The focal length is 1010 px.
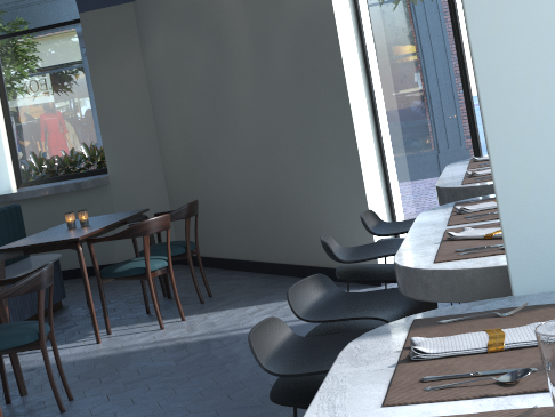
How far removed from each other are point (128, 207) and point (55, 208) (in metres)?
0.82

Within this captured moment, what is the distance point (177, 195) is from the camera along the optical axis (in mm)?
9989

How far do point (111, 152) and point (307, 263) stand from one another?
9.76 feet

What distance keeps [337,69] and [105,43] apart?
3.57 metres

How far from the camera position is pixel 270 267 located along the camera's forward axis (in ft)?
28.6

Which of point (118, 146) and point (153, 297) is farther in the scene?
point (118, 146)

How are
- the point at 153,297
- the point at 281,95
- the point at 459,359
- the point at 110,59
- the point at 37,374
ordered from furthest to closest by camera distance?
the point at 110,59, the point at 281,95, the point at 153,297, the point at 37,374, the point at 459,359

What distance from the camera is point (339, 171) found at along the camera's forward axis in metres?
7.58

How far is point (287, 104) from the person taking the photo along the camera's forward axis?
26.2ft

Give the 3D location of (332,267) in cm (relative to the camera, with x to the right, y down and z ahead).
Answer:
(43, 46, 793)

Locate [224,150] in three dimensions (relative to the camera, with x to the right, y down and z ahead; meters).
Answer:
(-0.47, -0.52, 9.00)

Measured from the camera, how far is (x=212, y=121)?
9073 mm

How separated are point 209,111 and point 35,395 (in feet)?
12.4

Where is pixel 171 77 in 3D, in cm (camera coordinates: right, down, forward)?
(-101, -125, 958)

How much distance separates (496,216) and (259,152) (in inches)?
218

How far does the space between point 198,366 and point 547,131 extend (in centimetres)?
431

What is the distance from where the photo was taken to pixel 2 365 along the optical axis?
5855 mm

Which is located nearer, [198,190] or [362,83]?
[362,83]

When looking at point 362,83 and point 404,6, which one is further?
point 362,83

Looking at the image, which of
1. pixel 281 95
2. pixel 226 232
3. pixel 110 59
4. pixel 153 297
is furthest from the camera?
pixel 110 59

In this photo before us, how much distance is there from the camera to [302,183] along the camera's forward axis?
317 inches

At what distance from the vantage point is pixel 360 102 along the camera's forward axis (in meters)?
7.35

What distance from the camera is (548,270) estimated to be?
1994mm
